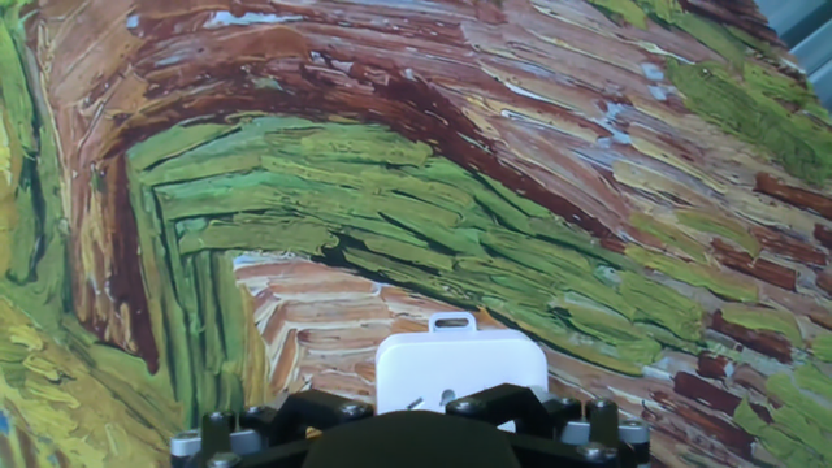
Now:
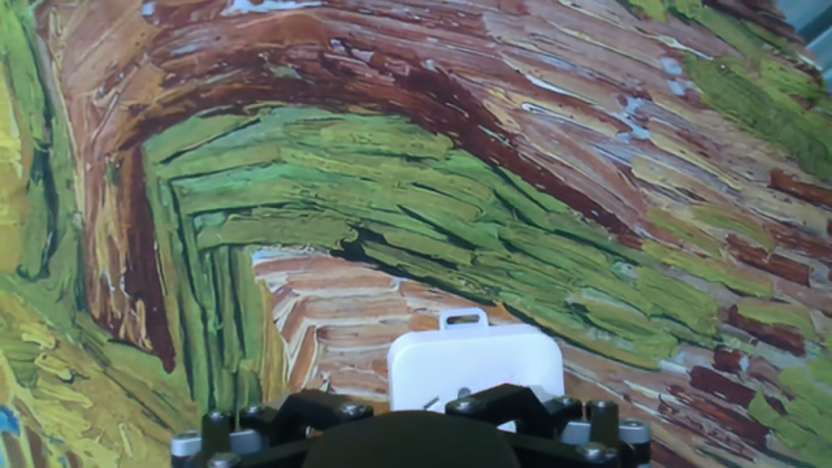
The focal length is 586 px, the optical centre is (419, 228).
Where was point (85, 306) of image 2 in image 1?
[71, 309]
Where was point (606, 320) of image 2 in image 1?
[589, 325]
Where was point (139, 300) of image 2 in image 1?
[123, 304]
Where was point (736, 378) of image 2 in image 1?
[721, 385]
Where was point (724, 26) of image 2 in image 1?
[706, 30]
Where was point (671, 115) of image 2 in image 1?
[653, 119]
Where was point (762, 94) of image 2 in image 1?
[746, 98]
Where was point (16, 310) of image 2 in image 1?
[5, 312]
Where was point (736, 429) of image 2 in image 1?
[720, 437]
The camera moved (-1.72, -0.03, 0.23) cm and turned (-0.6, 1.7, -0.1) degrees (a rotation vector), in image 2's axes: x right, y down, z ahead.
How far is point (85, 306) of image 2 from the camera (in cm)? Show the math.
Match in image 1: (71, 309)
Lens distortion: small
Without the rotation = (71, 309) rotated by (0.6, -1.7, 0.1) degrees = (47, 304)
Disparity in x = 47 − 85 = -38 px
Pixels from centre = 47 − 419 = -372 px
Depth = (focal length × move right − pixels from centre × move ahead) ÷ disparity = (586 × (-1.72) − (-372) × 0.23) ÷ (-38) = (-1007.92 − (-85.56)) ÷ (-38) = -922.36 ÷ (-38) = 24.3 cm
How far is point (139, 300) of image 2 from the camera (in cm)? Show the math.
Match in image 1: (123, 304)
Lens distortion: small
Without the rotation = (123, 304) rotated by (0.6, -1.7, 0.1) degrees = (101, 298)
Disparity in x = 101 − 139 = -38 px
Pixels from centre = 101 − 419 = -318 px
Depth = (focal length × move right − pixels from centre × move ahead) ÷ disparity = (586 × (-1.72) − (-318) × 0.23) ÷ (-38) = (-1007.92 − (-73.14)) ÷ (-38) = -934.78 ÷ (-38) = 24.6 cm
